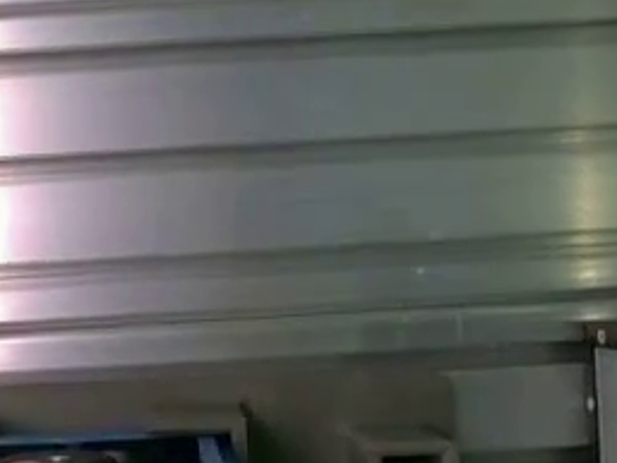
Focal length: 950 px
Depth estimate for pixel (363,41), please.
0.363 m
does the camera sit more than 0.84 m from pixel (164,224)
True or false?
false
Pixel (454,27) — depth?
0.369 m
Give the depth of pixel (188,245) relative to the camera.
0.350 m
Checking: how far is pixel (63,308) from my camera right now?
0.342 m
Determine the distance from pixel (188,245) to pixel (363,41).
0.100 m
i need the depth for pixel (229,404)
0.343 m
